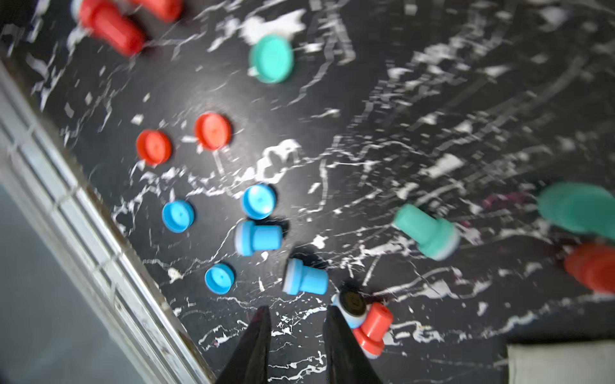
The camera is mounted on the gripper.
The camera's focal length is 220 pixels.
Operator: How far from the camera would you say the point at (266, 285) is (centimetres)? Digits only.
Robot: 20.0
Operator: Roughly how much farther back than the point at (408, 224) is the point at (46, 281) (centimetres)? Digits only.
Robot: 8.6
Operator: How far does the camera sit from the point at (319, 93) (centimetres)? Digits only.
Robot: 14.9
Operator: How far away does the point at (136, 296) sit from the point where this was shot (centimetres)? Digits only.
Robot: 23.7
Operator: Estimate the real-world distance between the point at (319, 93) and the point at (450, 345). Report lengths in centimetres. Digits only.
Robot: 21.7
Operator: distance camera the point at (141, 135)
Report lengths in centimetres. Digits only.
Robot: 17.7
